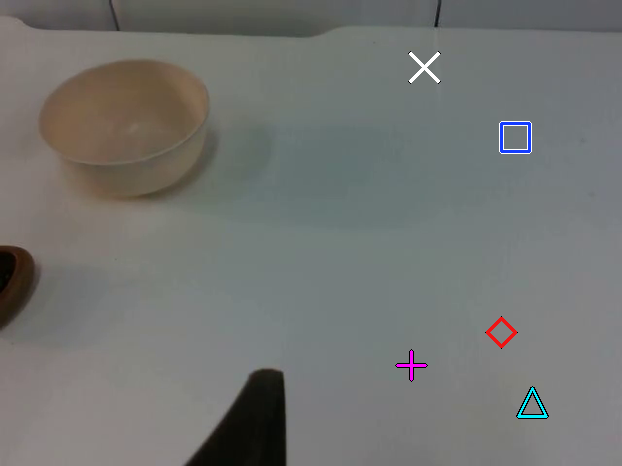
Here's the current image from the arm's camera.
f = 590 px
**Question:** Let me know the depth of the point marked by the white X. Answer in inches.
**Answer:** about 26.3 inches

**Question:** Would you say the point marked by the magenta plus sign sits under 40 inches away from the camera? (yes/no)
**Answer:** yes

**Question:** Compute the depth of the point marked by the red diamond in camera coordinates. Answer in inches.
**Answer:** about 17.4 inches

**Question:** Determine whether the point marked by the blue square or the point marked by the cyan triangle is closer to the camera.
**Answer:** the point marked by the cyan triangle

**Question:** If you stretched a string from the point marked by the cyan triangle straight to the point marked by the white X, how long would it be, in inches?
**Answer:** about 16.0 inches

